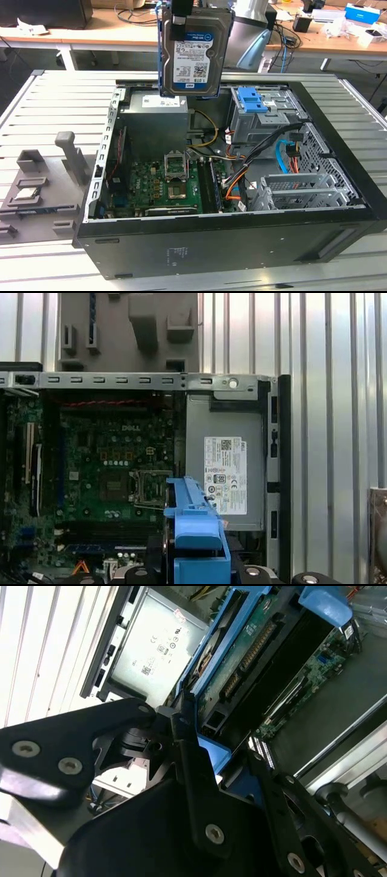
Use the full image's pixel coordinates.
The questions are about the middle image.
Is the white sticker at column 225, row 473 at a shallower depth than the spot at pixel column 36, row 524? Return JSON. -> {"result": true}
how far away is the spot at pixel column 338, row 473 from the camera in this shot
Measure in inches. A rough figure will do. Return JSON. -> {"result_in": 20}
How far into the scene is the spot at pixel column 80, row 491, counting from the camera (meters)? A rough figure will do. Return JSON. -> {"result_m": 0.44}
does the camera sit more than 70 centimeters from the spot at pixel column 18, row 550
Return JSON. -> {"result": false}
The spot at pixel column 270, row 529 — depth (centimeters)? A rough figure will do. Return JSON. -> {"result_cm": 32}
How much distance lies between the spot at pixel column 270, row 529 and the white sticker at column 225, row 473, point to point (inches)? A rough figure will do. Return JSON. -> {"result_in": 3}
